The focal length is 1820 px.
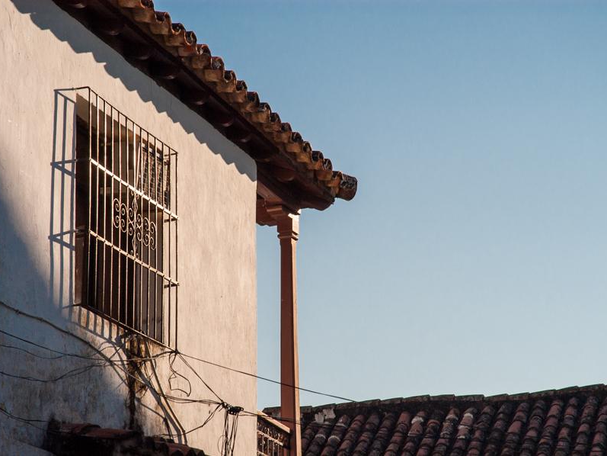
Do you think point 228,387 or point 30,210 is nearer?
point 30,210

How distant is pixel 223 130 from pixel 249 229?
943mm

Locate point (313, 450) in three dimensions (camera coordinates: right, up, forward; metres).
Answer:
(0.12, -2.70, 22.21)

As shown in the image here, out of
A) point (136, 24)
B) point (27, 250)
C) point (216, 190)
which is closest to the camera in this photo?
point (27, 250)

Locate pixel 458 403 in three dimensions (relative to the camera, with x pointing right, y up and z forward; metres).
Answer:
(1.93, -2.18, 22.74)

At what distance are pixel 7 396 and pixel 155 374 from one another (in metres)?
2.68

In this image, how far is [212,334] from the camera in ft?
45.9

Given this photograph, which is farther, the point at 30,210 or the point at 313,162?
the point at 313,162

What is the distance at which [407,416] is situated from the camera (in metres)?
22.6

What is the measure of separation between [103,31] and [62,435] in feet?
10.1

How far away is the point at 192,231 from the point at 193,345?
2.93 feet

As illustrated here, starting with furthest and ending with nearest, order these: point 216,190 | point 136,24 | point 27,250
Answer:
point 216,190
point 136,24
point 27,250

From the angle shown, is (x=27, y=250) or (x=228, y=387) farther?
(x=228, y=387)

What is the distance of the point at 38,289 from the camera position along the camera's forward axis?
10.5 meters

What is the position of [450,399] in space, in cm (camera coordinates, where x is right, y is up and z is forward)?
(184, -215, 2281)

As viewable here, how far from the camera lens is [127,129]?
12.3 meters

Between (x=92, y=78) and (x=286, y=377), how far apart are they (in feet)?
17.3

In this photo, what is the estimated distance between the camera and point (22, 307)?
10170mm

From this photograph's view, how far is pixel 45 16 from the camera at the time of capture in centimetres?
1117

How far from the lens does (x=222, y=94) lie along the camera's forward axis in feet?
46.0

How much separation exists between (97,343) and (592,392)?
451 inches

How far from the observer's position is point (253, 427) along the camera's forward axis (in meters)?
14.8

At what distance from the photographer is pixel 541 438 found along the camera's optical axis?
20541 mm
